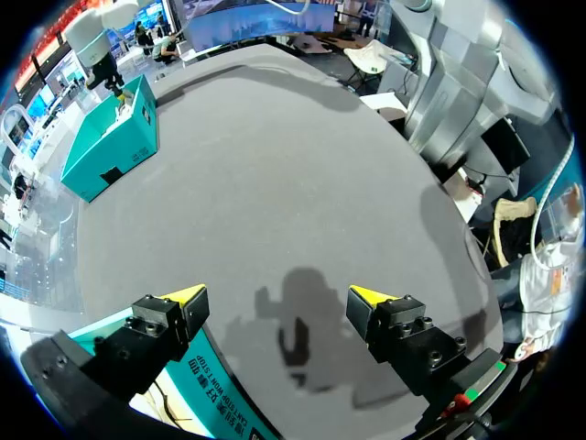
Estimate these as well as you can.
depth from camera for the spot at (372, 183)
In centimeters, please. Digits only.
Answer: 37.0
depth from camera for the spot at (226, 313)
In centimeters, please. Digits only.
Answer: 27.8
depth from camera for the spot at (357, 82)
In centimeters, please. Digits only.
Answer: 184.7
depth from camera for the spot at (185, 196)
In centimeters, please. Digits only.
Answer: 35.9
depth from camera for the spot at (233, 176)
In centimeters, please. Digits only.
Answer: 37.6
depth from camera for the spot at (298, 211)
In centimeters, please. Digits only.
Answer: 34.7
